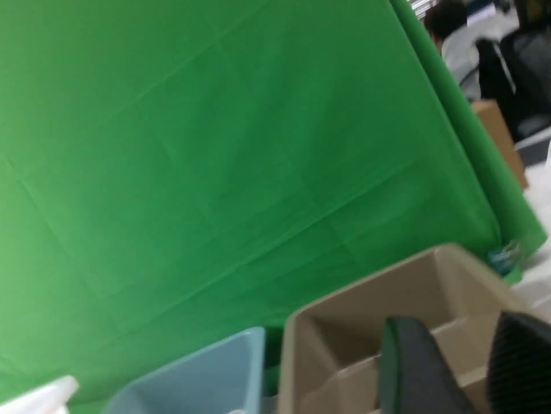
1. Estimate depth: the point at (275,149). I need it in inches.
about 24.9 in
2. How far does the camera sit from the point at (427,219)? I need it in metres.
about 0.649 m
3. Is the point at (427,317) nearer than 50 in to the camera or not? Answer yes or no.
yes
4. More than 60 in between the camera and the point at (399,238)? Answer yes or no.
no
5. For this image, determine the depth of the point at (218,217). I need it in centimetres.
about 65.6 cm
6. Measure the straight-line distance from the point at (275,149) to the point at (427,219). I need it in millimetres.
about 207 mm
